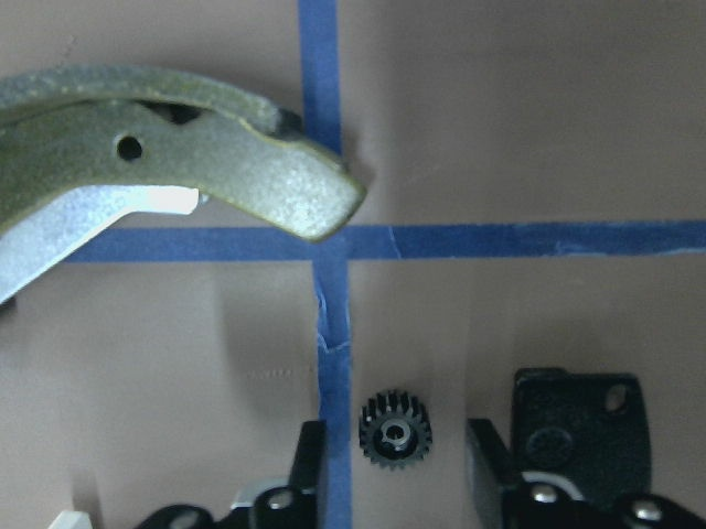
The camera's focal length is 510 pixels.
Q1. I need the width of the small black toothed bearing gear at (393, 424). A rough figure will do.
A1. About 2cm.

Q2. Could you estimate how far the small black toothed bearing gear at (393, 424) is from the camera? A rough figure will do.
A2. About 15cm.

